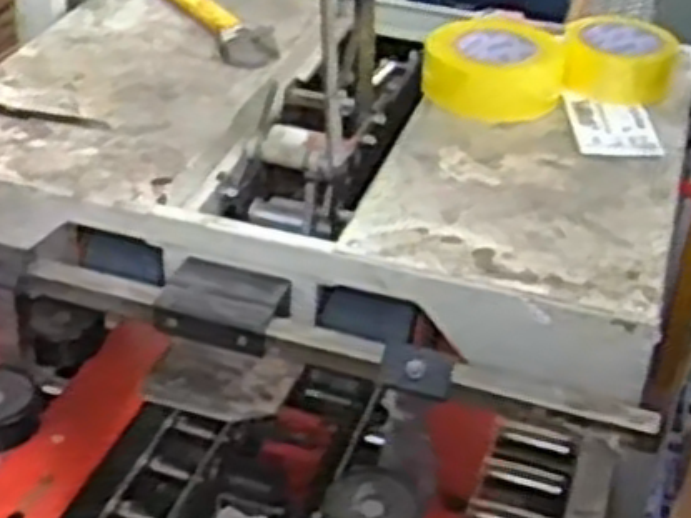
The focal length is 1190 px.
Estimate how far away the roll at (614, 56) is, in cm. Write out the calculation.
Endpoints: (563, 60), (679, 60)
Actual size ≈ 11.9 cm
Size in the image = 679 - 563 = 116 px
Depth = focal length * actual size / size in the image = 1190 * 11.9 / 116 = 122.1 cm
